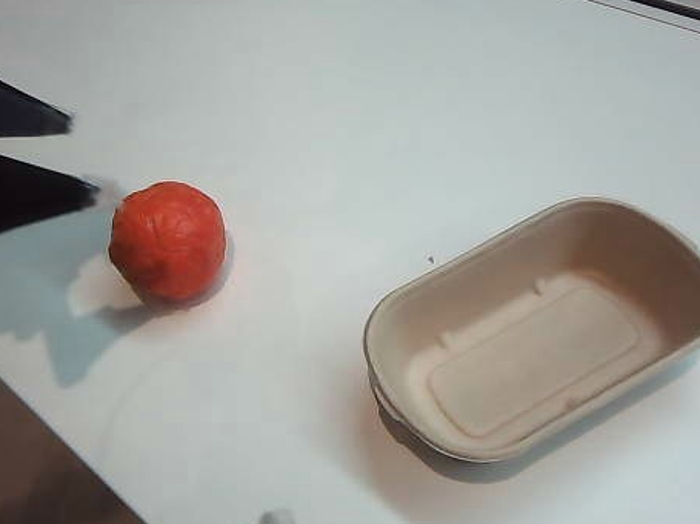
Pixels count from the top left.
Before the grasp: does the orange near column 168, row 229 fit within a 0.1 m grip aperture? -> Yes.
How far is the beige paper lunchbox near column 517, row 337 from me, looking through this camera? -> ~0.418 m.
